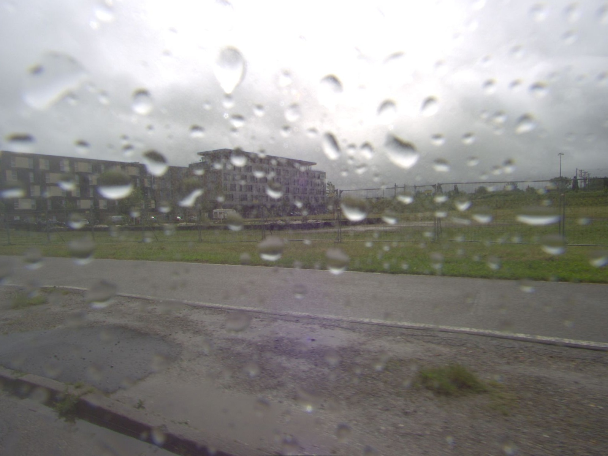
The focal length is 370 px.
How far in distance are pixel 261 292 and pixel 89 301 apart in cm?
302

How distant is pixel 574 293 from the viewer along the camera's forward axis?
5.52m

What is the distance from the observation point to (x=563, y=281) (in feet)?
20.6

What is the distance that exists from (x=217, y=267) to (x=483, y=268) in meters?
5.94

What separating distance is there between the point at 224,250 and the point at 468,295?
343 inches

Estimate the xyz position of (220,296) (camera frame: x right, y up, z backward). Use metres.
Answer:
(-1.42, -1.13, -6.33)

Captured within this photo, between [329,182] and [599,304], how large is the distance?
1815 inches

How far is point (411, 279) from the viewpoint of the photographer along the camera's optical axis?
6958 millimetres

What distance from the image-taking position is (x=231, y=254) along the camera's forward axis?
10870mm

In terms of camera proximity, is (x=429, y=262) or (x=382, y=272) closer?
(x=382, y=272)

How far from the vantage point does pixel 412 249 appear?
10911 mm

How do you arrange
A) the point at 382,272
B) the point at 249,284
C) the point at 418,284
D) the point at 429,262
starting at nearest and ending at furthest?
1. the point at 418,284
2. the point at 249,284
3. the point at 382,272
4. the point at 429,262

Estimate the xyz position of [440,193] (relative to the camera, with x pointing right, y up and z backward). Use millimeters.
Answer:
(4607, 1130, -12671)

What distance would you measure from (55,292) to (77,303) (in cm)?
139

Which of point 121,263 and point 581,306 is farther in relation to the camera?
point 121,263

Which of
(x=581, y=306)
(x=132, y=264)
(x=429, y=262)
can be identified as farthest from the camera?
(x=132, y=264)

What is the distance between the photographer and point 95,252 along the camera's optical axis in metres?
13.0

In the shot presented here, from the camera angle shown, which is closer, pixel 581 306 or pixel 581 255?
pixel 581 306

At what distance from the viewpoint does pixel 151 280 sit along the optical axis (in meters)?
8.07

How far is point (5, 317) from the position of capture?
5.67 meters

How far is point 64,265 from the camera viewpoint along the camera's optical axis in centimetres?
1077

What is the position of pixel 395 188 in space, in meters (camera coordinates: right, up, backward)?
(3.22, 1.34, -13.21)

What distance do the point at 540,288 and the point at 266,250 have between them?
25.2 feet
